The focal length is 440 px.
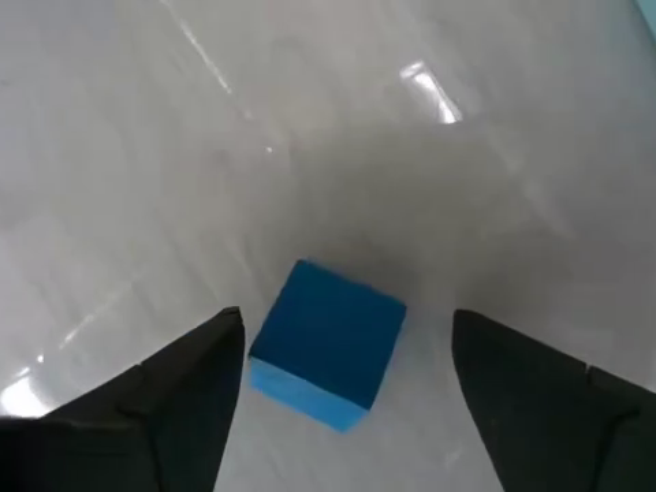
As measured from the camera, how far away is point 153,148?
4.54 inches

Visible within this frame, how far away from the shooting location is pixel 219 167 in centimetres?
11.3

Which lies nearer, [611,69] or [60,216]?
[611,69]

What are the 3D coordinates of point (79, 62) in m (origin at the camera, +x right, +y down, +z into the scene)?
(-0.066, -0.049, 0.115)

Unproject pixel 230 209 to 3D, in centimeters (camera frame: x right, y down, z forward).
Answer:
(-2.6, -0.9, 11.5)

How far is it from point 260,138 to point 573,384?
0.275ft

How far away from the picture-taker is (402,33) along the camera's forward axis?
0.10m

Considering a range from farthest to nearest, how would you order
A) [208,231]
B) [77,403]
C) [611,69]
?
1. [208,231]
2. [611,69]
3. [77,403]

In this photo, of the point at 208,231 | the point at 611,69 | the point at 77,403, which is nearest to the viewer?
the point at 77,403

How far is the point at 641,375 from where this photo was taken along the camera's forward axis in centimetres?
10.5

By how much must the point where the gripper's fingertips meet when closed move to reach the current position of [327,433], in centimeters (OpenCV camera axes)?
(-0.6, 3.1, 1.0)

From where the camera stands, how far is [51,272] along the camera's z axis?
0.415ft

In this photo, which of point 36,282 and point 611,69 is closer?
point 611,69

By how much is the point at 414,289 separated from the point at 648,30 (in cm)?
7.3

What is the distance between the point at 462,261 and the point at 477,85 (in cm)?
4.0

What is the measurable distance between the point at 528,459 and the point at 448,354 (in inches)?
1.41

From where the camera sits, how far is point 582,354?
10.6cm

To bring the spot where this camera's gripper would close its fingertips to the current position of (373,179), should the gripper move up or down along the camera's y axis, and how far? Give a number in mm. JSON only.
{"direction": "up", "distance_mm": 36}

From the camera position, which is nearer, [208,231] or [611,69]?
[611,69]

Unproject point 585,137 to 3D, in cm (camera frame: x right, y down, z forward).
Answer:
(5.6, -2.4, 9.9)

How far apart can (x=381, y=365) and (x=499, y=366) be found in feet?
0.08

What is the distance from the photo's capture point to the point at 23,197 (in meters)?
0.12

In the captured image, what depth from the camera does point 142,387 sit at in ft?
0.21

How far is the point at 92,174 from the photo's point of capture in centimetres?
11.9

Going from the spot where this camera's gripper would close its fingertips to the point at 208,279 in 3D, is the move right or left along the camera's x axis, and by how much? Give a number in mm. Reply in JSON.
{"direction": "left", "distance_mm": 38}

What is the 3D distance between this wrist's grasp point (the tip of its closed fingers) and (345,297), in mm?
9
